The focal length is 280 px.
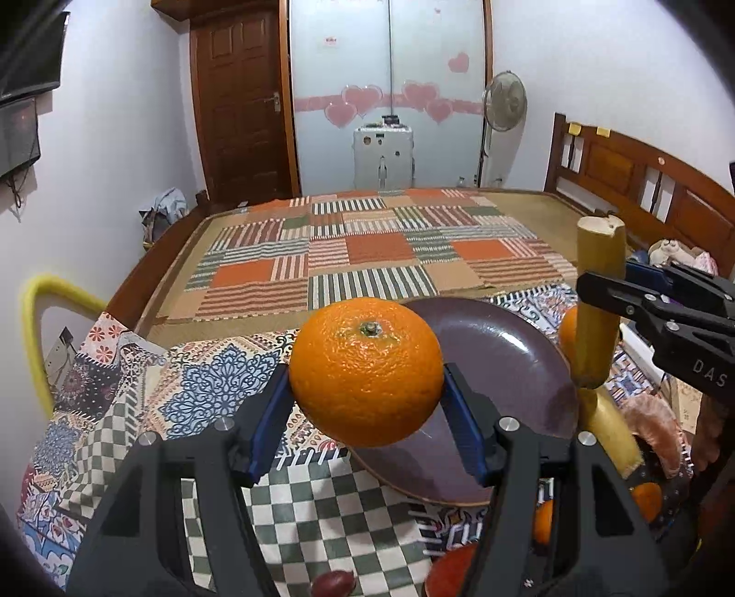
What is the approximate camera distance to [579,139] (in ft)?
3.37

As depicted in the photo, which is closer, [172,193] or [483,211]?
[483,211]

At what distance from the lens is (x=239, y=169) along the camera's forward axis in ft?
7.37

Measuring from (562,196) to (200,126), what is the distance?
290.6 centimetres

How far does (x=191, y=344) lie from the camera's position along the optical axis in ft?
0.89

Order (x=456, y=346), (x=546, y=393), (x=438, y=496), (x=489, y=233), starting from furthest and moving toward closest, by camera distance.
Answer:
(x=489, y=233)
(x=456, y=346)
(x=546, y=393)
(x=438, y=496)

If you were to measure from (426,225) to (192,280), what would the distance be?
0.76 metres

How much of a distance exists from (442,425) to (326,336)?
0.13 m

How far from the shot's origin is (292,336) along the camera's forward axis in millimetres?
275

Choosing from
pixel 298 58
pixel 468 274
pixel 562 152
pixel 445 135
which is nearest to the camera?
pixel 468 274

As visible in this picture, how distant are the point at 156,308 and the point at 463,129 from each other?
2.24m

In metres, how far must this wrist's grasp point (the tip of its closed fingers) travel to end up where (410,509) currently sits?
0.10

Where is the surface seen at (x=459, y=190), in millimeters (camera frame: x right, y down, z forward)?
(445, -517, 1269)

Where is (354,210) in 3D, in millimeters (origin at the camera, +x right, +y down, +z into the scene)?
(-53, -327, 1044)

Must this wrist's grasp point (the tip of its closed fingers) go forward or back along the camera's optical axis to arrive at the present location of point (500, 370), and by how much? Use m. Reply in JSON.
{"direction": "forward", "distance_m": 0.086}

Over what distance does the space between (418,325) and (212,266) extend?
82.8 centimetres

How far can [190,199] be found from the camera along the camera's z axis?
2.08m

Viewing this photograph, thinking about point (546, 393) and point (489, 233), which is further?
point (489, 233)

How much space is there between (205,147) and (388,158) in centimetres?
178.5

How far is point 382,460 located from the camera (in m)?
0.15

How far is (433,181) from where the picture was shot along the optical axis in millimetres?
2067

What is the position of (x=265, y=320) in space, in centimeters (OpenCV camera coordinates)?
(-21.7, 5.2, 57.0)

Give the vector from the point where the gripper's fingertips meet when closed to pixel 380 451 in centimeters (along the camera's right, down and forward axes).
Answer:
(0.8, 6.5, 3.1)

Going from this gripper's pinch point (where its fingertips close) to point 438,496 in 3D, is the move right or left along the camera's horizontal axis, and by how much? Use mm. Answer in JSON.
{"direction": "right", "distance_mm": 40}

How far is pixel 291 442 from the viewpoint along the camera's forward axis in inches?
7.26

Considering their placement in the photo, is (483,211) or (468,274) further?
(483,211)

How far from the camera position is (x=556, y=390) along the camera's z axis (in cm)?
18.2
